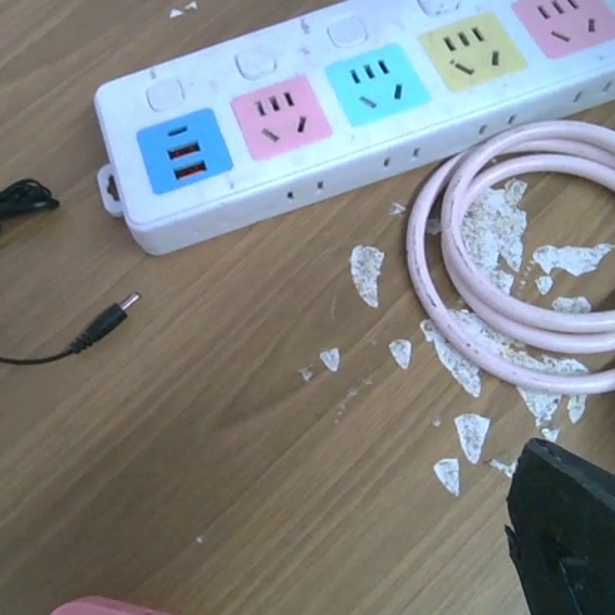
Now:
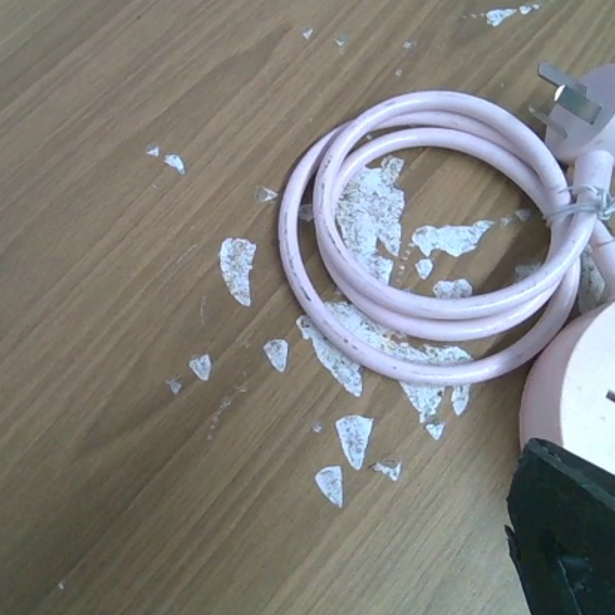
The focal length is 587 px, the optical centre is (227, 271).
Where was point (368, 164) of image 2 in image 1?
[493, 185]
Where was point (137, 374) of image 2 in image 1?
[272, 361]
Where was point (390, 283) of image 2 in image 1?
[512, 295]
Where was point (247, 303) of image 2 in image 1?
[375, 304]
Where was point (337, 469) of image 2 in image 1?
[454, 461]
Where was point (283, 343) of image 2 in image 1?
[407, 343]
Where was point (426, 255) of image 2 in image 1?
[546, 272]
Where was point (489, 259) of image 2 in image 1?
[609, 280]
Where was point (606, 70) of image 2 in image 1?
out of view
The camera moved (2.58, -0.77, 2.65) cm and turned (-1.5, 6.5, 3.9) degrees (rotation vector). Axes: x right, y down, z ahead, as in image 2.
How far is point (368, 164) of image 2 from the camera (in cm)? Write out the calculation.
In image 1: (493, 185)
Lens distortion: small
With the camera's turn undone = (493, 185) rotated by (1.5, -6.5, -3.9) degrees = (411, 158)
Disparity in x = 411 - 368 = 43 px
Pixels from centre = 411 - 227 = 184 px
Depth = (focal length * move right - pixels from centre * move ahead) / disparity = (587 * 2.58 - 184 * 2.65) / 43 = (1514.46 - 487.6) / 43 = 1026.86 / 43 = 23.9 cm
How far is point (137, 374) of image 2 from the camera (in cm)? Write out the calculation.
In image 1: (272, 361)
Lens distortion: small
With the camera's turn undone = (272, 361) rotated by (1.5, -6.5, -3.9) degrees = (211, 344)
Disparity in x = 211 - 137 = 74 px
Pixels from centre = 211 - 227 = -16 px
Depth = (focal length * move right - pixels from centre * move ahead) / disparity = (587 * 2.58 - (-16) * 2.65) / 74 = (1514.46 - (-42.4)) / 74 = 1556.86 / 74 = 21.0 cm
